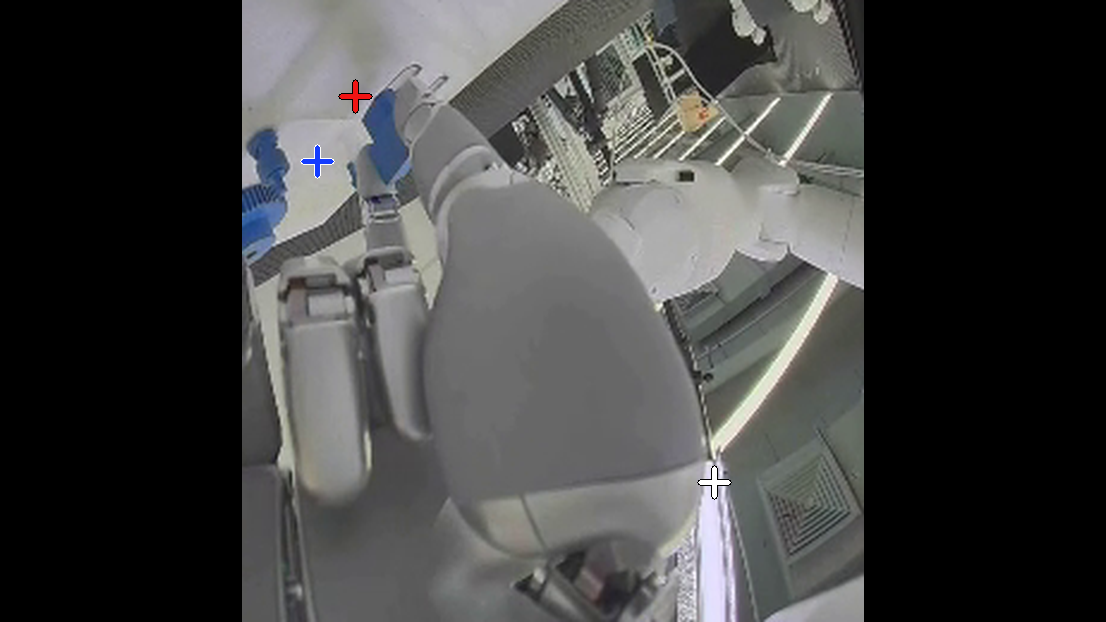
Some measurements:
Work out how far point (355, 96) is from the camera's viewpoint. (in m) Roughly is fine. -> 0.11 meters
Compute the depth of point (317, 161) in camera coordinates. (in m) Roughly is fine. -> 0.14 meters
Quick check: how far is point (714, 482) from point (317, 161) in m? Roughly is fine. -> 0.76 meters
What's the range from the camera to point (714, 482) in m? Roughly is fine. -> 0.62 meters
